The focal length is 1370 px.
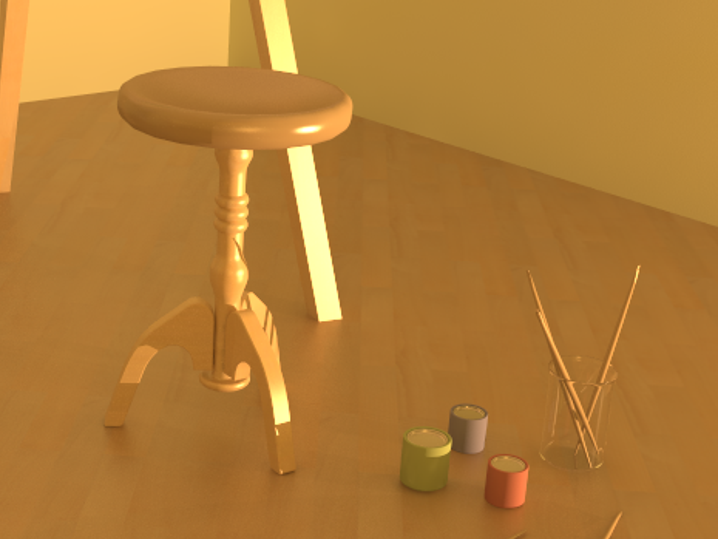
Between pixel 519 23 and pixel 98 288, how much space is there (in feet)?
5.08

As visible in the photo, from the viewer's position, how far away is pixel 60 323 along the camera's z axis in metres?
2.54

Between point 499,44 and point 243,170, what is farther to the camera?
point 499,44

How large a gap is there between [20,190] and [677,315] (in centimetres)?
157

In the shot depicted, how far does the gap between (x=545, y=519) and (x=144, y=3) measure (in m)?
2.78

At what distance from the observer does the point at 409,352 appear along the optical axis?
8.31 ft

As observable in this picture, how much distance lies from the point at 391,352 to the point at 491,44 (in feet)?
5.00

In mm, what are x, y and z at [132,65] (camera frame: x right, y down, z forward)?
(-726, -651, 4353)

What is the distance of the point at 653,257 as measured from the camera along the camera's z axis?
124 inches

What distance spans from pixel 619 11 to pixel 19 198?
1.57 meters

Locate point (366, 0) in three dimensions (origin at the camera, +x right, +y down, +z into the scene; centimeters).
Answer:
(2, -81, 411)

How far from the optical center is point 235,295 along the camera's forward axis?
6.92ft

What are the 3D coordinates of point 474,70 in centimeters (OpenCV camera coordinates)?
(33, -56, 386)

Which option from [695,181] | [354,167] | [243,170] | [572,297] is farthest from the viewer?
[354,167]

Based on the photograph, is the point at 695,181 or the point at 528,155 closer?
the point at 695,181

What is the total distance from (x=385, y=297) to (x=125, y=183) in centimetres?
93

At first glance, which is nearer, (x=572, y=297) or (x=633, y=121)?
(x=572, y=297)

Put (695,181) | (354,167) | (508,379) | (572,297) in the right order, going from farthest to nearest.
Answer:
(354,167) → (695,181) → (572,297) → (508,379)

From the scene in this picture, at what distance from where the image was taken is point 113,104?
416 centimetres

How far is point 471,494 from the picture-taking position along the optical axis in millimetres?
2048

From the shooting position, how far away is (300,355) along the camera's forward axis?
97.7 inches

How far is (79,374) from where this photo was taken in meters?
2.34

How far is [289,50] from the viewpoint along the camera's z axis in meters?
2.52
